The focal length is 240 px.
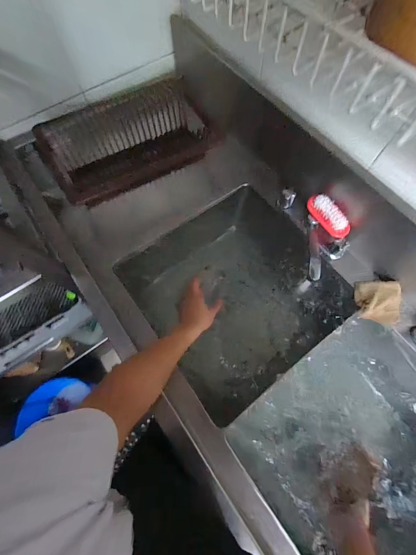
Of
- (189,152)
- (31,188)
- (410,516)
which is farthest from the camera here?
(189,152)

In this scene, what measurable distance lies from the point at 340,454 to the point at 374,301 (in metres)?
0.385

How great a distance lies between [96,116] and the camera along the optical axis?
759 mm

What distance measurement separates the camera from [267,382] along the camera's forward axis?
23.74 inches

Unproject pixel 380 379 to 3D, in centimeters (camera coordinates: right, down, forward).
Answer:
(45.9, 27.1, 64.8)

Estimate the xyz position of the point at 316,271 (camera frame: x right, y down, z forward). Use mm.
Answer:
(258, -15, 576)

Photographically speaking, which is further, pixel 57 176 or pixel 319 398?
pixel 57 176

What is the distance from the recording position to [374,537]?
54.3 cm

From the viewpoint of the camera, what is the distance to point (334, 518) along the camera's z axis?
52.6 centimetres

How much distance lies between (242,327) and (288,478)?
35.2 centimetres

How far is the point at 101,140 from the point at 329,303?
84.7cm

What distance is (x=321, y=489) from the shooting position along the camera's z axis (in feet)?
1.796

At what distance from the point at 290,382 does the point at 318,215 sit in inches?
17.73

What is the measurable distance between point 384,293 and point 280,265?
0.274 meters

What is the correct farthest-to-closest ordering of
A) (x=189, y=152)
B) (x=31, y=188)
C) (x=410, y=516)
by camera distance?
(x=189, y=152), (x=31, y=188), (x=410, y=516)

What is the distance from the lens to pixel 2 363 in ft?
2.507

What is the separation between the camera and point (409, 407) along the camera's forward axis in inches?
25.14

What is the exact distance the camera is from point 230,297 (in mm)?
663

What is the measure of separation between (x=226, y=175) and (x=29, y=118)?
0.648 meters

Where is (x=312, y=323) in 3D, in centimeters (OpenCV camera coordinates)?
(27.7, 12.2, 64.8)

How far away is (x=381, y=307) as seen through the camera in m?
0.644

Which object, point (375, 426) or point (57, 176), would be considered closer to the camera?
point (375, 426)

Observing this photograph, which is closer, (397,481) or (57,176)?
(397,481)
